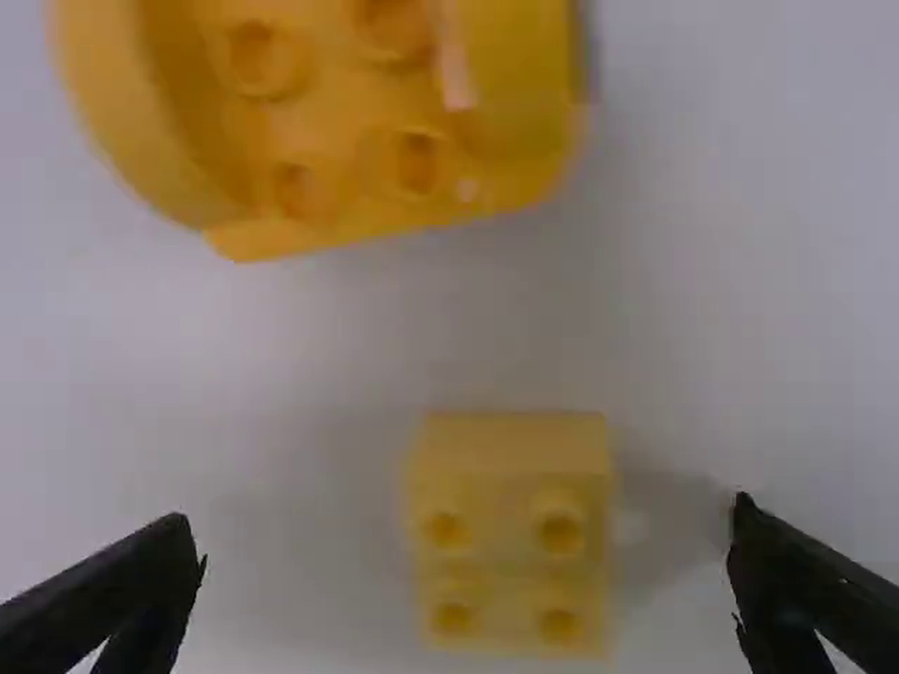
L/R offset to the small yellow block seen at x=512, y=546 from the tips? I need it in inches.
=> 0.3 inches to the right.
